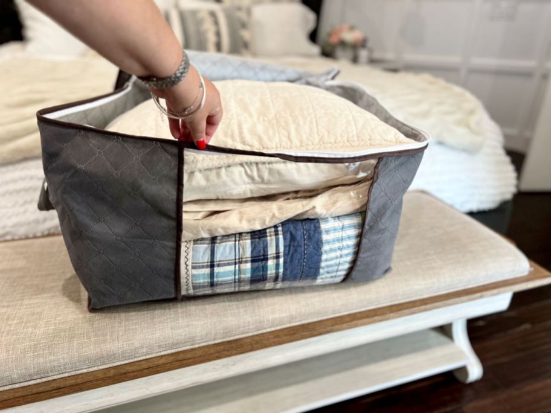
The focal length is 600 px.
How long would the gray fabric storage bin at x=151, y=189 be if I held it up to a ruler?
approximately 59.6 cm
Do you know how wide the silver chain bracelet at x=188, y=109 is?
approximately 6.7 cm
